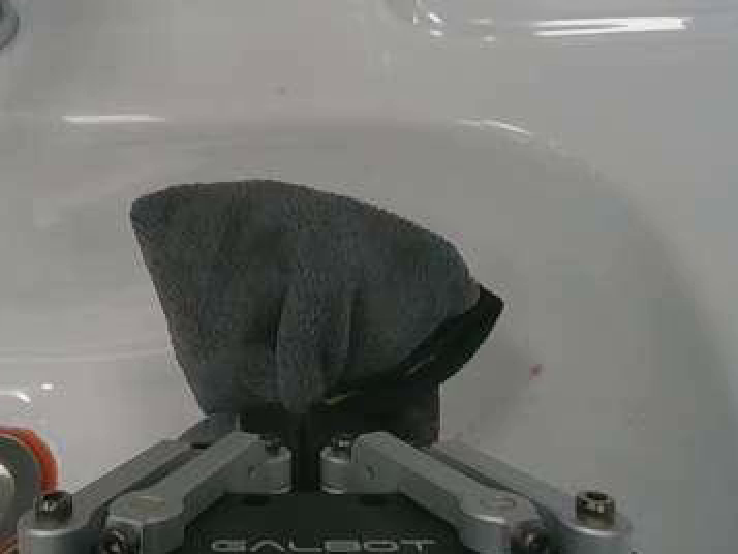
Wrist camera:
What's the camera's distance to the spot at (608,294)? roughly 285 mm
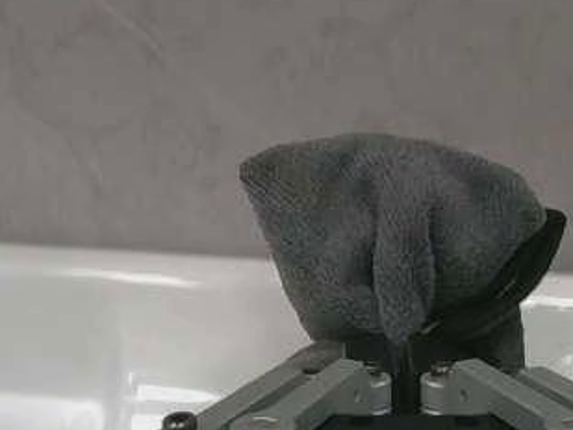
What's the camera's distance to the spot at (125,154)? roughly 347 mm
